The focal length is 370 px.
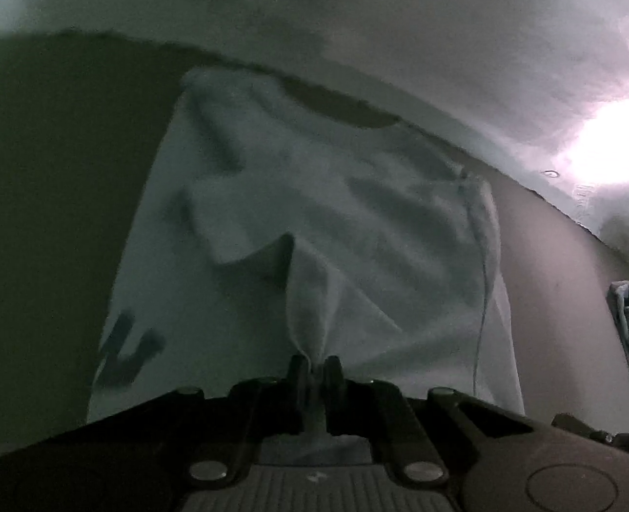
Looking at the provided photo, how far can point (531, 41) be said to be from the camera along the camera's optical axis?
0.870ft

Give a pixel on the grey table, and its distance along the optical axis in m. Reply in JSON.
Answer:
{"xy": [24, 168], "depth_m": 0.175}

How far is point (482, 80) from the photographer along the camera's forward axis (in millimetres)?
318

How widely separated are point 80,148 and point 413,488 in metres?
0.255

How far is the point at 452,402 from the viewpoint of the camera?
0.284ft

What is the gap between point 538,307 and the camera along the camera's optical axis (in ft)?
0.970

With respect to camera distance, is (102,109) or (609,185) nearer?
(102,109)

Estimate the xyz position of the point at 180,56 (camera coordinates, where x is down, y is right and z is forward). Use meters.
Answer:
(-0.190, -0.125, 0.289)

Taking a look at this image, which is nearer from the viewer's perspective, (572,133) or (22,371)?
(22,371)

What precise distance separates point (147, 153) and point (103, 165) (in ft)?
0.104

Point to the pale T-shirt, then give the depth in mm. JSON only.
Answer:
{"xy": [316, 197], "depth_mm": 217}

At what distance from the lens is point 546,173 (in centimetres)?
41.3

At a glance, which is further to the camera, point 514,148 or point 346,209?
point 514,148

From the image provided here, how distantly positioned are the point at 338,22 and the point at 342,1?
0.023 m

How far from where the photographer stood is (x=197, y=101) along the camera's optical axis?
0.814 feet

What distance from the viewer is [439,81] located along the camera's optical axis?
1.077ft

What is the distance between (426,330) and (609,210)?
20.33 inches

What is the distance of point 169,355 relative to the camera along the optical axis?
0.491 ft

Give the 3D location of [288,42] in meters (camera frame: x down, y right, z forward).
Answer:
(-0.203, -0.024, 0.302)
